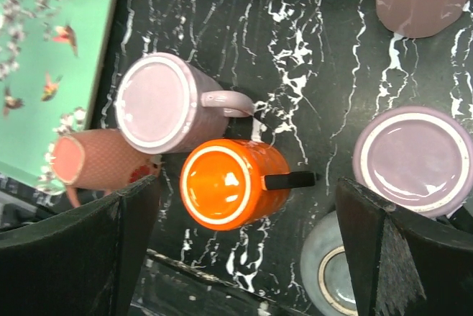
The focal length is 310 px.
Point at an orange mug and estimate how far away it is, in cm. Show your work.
Position in the image: (239, 179)
Opposite edges: (229, 139), (261, 217)
Apparent span = √((261 − 229)² + (217 − 139)²) = 84 px
True span ≈ 7.7 cm
Distance from the camera = focal length × true span ÷ apparent span = 310 × 7.7 ÷ 84 = 28.4 cm
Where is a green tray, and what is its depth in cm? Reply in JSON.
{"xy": [29, 58], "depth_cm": 50.9}
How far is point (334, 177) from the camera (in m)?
0.323
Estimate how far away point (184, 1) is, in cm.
40.4
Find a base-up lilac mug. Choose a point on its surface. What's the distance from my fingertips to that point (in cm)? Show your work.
Where the fingertips would meet: at (245, 183), depth ≈ 14.9 cm
Base-up lilac mug: at (175, 106), depth ≈ 30.0 cm
Forward = object depth − fingertip depth = 30.0 − 14.9 = 15.1 cm
Right of the fingertips ≈ -7.5 cm
Down from the fingertips ≈ -5.6 cm
Total distance = √(forward² + right² + down²) = √(15.1² + (-7.5)² + (-5.6)²) = 17.8 cm
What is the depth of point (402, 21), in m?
0.279
